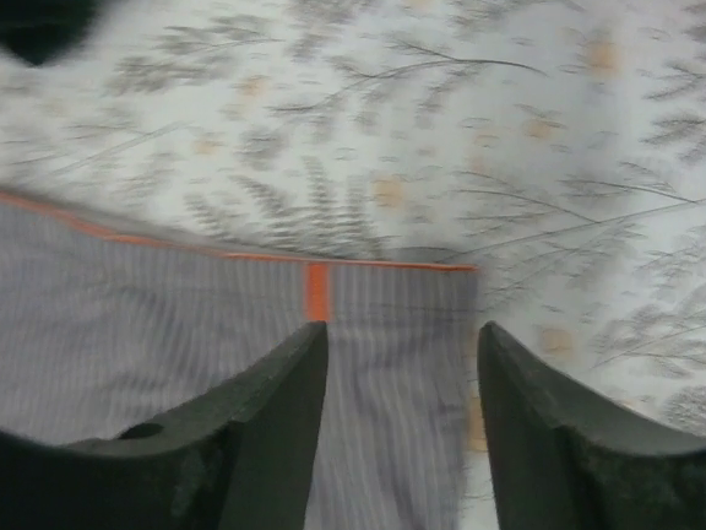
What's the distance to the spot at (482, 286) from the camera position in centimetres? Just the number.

24.5

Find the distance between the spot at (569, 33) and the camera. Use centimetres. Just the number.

23.3

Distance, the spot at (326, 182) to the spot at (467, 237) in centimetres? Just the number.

7.8

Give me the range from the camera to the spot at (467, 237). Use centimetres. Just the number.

24.8

